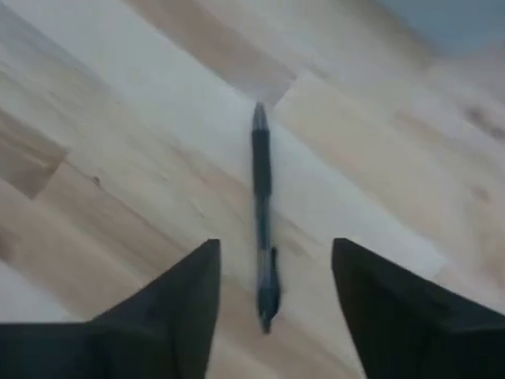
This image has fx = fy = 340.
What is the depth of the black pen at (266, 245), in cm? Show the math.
Physical size ≈ 14.5 cm
Edge pixels: (261, 103), (270, 330)
Size in pixels = √((270 − 261)² + (330 − 103)²) = 227 px
Depth = focal length × physical size / size in pixels = 340 × 14.5 / 227 = 21.7 cm
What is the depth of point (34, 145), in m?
0.21
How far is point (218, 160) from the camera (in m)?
0.21
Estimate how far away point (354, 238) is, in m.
0.22
